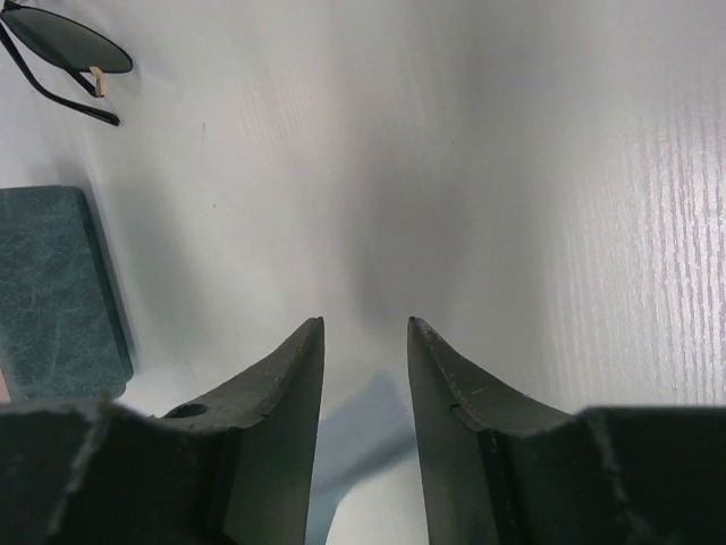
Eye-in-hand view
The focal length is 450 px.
depth to the spot at pixel (121, 80) - 288 mm.
depth to the spot at pixel (393, 26) - 202 mm.
depth to the spot at pixel (77, 123) - 321 mm.
depth to the spot at pixel (140, 51) - 274 mm.
